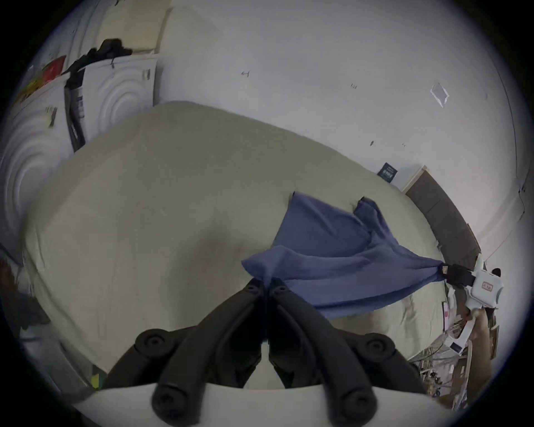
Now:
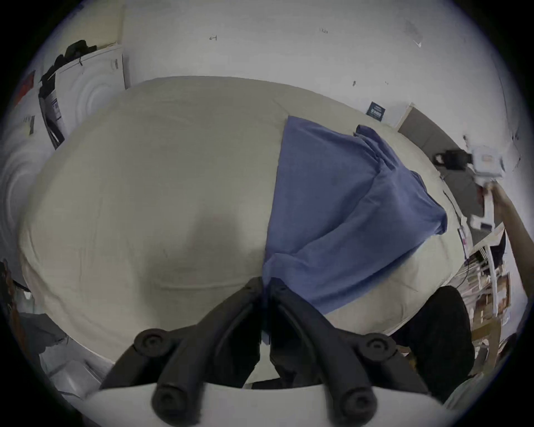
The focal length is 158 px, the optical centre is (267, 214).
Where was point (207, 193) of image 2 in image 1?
[206, 285]
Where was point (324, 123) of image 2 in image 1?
[329, 200]
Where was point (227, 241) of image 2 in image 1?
hidden
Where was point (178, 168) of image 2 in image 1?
[184, 251]
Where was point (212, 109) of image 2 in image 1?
[225, 174]
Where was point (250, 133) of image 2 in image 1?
[254, 217]
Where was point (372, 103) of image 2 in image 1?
[385, 164]
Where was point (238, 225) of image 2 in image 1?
hidden
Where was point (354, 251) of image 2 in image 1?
hidden
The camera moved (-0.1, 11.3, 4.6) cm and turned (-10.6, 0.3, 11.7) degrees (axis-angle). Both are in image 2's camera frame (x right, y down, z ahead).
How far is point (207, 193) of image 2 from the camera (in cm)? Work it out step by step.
Match in image 1: (206, 285)
Lens distortion: too large to triangulate
Depth by eye ≈ 19.1 cm
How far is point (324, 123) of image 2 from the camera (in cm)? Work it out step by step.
Match in image 1: (329, 200)
Lens distortion: too large to triangulate
Depth by eye ≈ 41.9 cm
